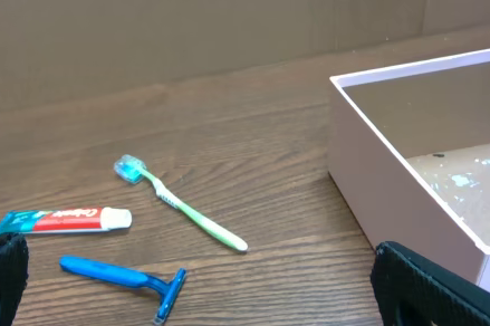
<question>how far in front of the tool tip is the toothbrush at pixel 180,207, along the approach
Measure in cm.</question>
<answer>About 20.6 cm, forward only.</answer>
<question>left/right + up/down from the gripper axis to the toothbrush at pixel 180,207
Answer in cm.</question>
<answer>To center the toothbrush at pixel 180,207 on the tool axis, the gripper moves 1.8 cm to the left and 15.0 cm down.</answer>
